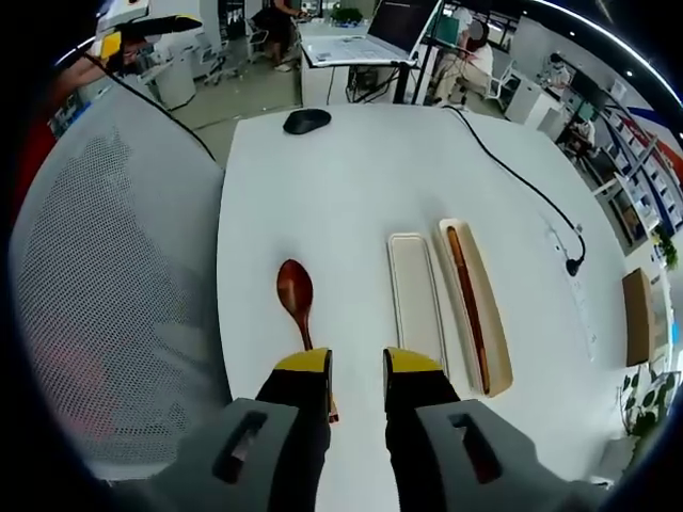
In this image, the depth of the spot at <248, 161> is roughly 35.1cm.
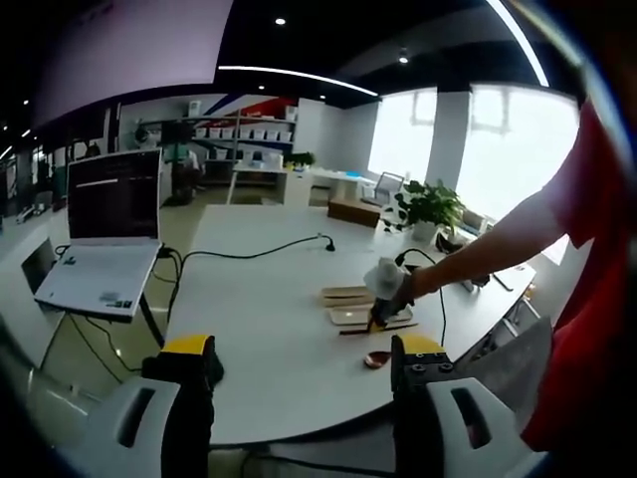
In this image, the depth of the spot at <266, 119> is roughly 501.3cm.
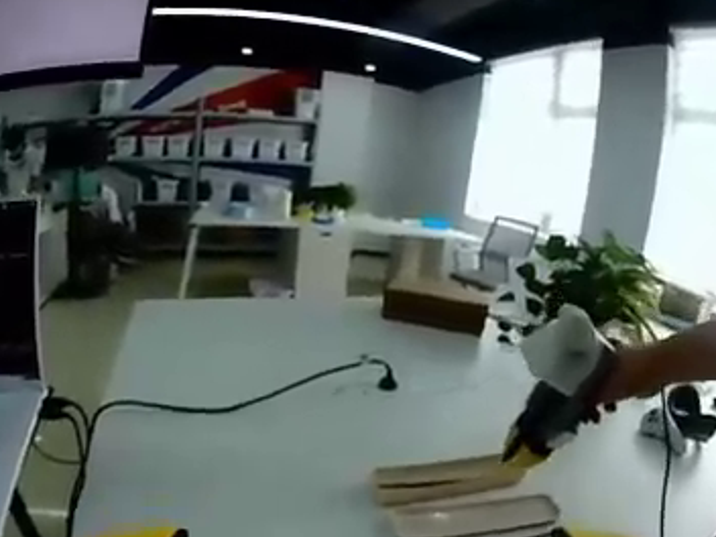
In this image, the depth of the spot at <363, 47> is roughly 563.4cm.
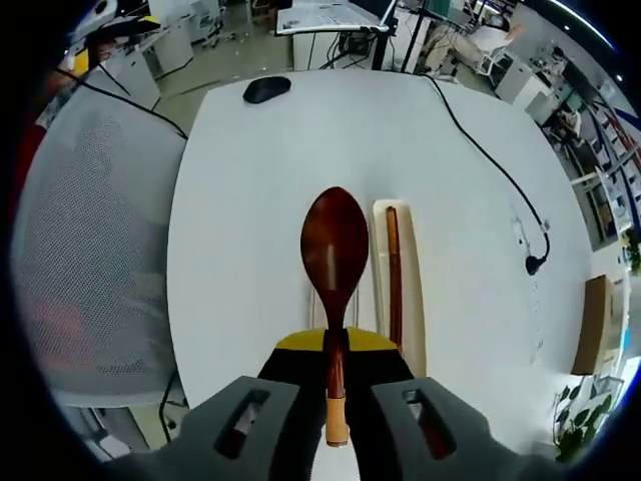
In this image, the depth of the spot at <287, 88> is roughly 35.0cm.
